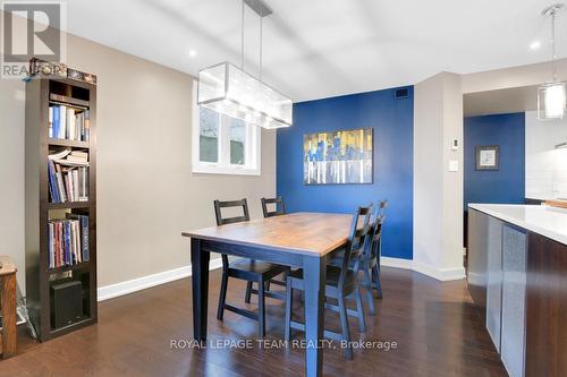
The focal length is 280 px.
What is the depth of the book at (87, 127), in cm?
227.5
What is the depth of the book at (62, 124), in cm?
215.8
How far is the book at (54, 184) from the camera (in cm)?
209.8
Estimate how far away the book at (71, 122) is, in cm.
220.5
